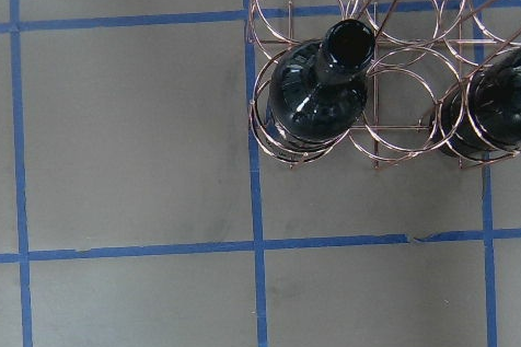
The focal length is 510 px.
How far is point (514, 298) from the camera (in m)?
0.522
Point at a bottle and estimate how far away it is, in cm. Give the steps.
Pixel: (316, 99)
Edges: (273, 76), (366, 90)
Size in the image = √((366 − 273)² + (90 − 76)²) = 94 px
Actual size ≈ 6.6 cm
Depth = focal length × actual size ÷ size in the image = 510 × 6.6 ÷ 94 = 35.8 cm
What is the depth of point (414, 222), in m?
0.521
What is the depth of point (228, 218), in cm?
52.2
